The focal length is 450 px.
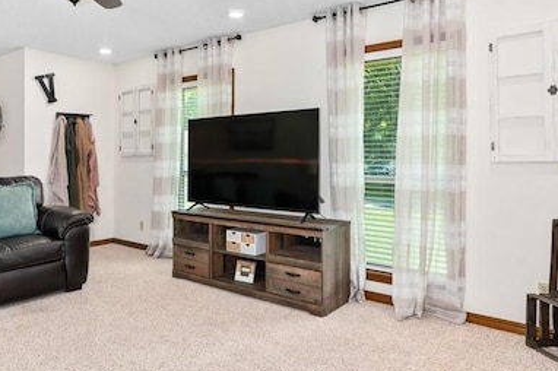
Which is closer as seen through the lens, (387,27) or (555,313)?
(555,313)

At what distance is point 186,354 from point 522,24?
3.07 m

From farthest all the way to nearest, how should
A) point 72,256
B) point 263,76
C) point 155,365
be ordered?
1. point 263,76
2. point 72,256
3. point 155,365

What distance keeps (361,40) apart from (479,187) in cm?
147

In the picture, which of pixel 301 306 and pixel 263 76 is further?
pixel 263 76

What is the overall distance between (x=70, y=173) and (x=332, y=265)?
3437 mm

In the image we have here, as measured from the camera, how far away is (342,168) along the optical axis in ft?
12.9

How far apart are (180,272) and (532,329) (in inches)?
111

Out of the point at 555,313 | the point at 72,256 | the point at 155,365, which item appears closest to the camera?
the point at 155,365

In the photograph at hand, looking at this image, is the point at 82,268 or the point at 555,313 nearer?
the point at 555,313

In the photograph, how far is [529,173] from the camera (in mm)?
3299

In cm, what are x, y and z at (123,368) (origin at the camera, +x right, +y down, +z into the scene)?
(-87, 102, 248)

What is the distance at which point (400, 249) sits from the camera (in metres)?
3.64

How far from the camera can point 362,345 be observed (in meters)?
3.01

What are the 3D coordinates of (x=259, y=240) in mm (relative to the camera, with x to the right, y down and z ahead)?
(-190, 466, 3951)

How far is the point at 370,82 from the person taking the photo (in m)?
3.93

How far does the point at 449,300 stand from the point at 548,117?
1412 millimetres

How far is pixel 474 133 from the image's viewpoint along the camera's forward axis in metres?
3.49

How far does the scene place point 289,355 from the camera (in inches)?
110

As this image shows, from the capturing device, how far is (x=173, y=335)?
3.00m

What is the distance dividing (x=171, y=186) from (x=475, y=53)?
322 centimetres

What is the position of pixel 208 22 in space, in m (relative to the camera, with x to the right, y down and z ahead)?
(-0.69, -1.56, 4.21)

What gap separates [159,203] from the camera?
5095 mm
